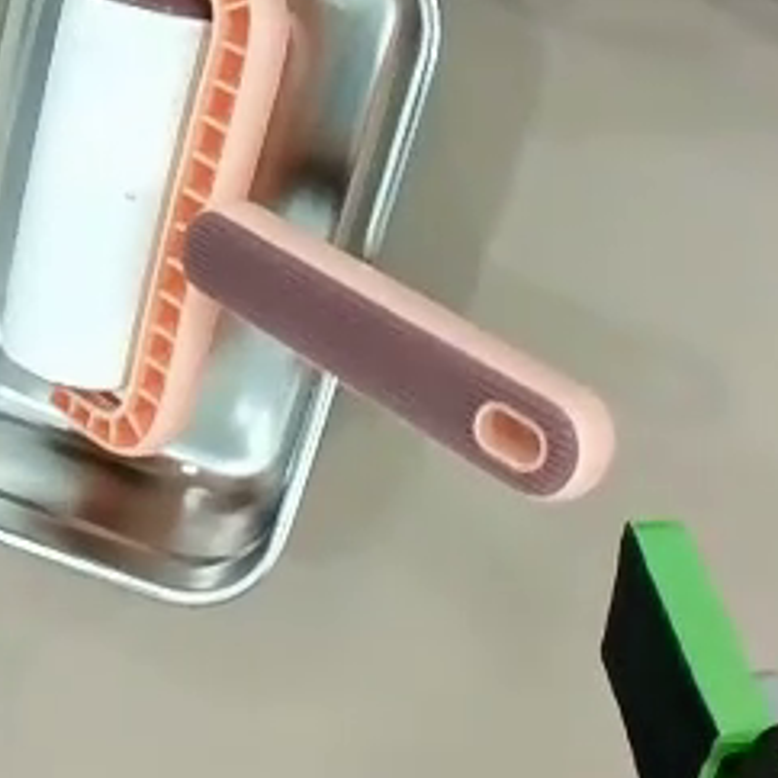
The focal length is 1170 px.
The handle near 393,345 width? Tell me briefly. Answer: It's about 2.3 centimeters across.
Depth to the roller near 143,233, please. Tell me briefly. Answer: The roller near 143,233 sits about 28.2 centimeters away.
